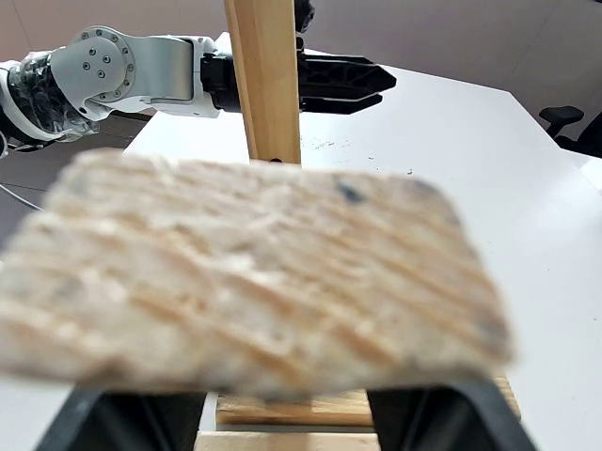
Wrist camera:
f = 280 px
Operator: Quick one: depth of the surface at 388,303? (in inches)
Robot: ~2.5 inches
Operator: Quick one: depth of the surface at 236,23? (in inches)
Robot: ~4.7 inches
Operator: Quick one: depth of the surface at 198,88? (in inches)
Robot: ~9.3 inches
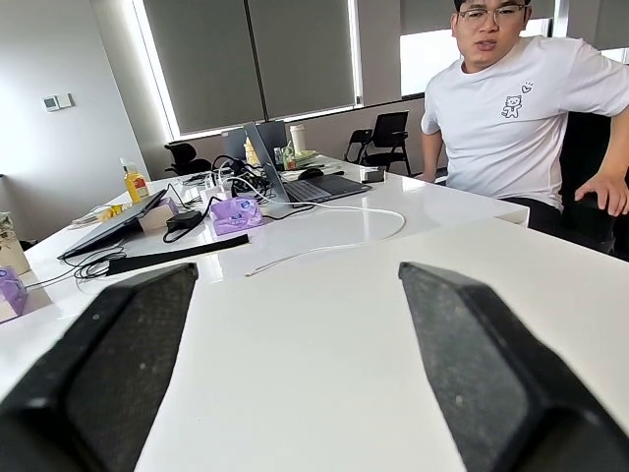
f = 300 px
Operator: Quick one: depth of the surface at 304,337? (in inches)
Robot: ~12.7 inches
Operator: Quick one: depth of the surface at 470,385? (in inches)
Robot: ~2.5 inches
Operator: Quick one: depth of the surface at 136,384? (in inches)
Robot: ~2.7 inches
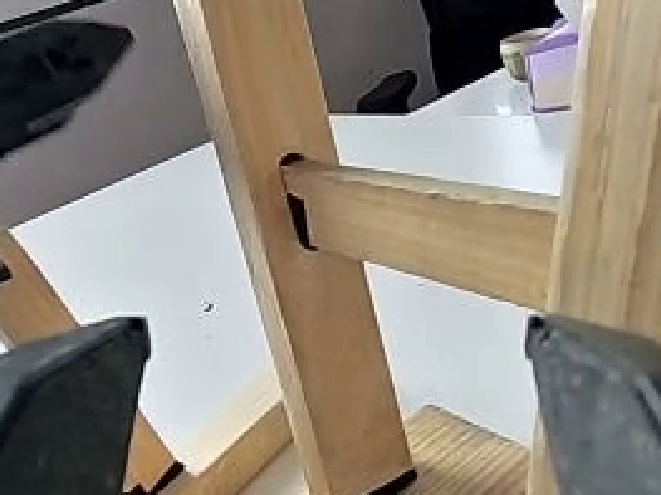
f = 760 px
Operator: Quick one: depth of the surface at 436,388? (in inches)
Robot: ~13.7 inches
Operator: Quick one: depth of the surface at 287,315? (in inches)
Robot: ~9.5 inches
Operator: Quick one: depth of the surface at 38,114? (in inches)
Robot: ~10.2 inches
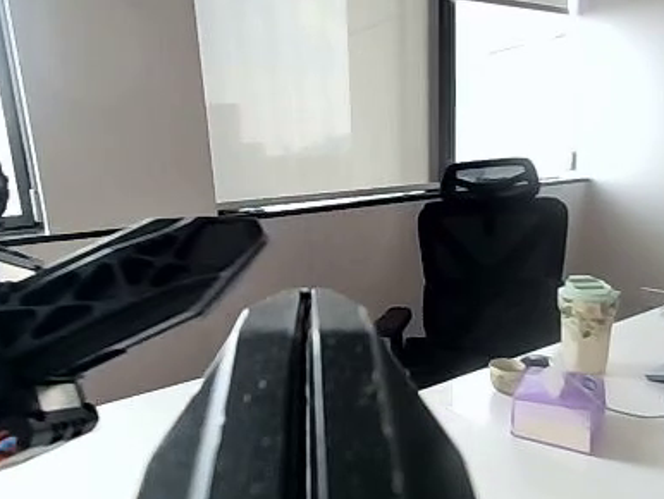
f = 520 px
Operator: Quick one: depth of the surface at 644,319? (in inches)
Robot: ~45.0 inches
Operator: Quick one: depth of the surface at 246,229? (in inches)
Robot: ~6.3 inches
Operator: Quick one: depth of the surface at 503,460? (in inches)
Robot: ~25.6 inches
